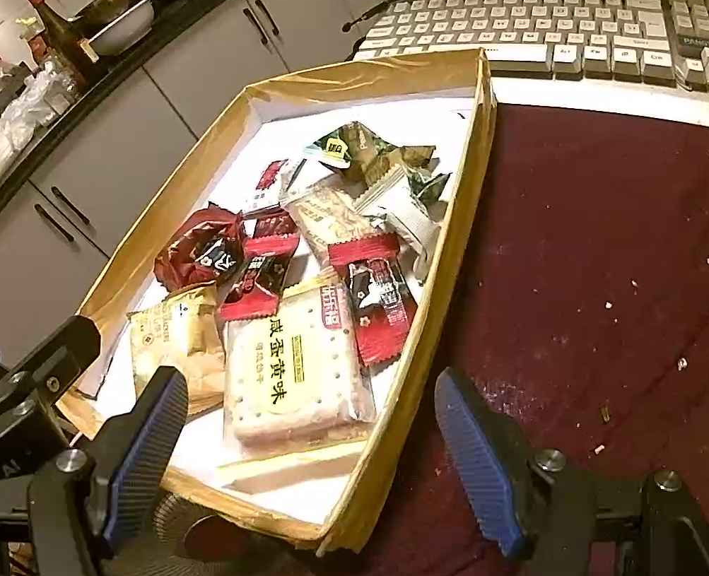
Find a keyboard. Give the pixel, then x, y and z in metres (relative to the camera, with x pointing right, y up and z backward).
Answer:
[584,27], at (0.182, 0.192, -0.255)

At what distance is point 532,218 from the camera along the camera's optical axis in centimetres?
21.9

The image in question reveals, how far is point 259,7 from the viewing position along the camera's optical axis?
3.318 feet

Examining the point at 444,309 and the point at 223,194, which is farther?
the point at 223,194

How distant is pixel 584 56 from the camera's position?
24.5cm

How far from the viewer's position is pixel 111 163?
844mm

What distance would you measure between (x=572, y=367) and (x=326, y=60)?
4.384ft

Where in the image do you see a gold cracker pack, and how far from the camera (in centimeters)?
(174, 340), 21.6 centimeters

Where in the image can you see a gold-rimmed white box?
(464,231)

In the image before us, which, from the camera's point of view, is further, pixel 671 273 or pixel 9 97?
pixel 9 97

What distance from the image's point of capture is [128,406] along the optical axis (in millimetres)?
240

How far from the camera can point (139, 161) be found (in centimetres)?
89.9

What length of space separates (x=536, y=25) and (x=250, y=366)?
318 mm

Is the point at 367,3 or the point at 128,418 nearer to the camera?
the point at 128,418

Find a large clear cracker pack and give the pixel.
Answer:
(294, 365)

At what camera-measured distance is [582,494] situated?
0.224ft

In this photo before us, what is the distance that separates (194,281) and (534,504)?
222 millimetres

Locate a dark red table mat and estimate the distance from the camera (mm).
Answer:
[669,289], 165 mm

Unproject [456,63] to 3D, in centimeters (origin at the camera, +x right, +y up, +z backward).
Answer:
(7.7, 15.8, -27.8)

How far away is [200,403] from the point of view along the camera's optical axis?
213 millimetres

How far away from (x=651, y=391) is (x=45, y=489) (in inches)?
7.82

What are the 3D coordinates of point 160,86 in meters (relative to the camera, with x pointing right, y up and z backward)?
(-0.453, 0.475, -0.877)
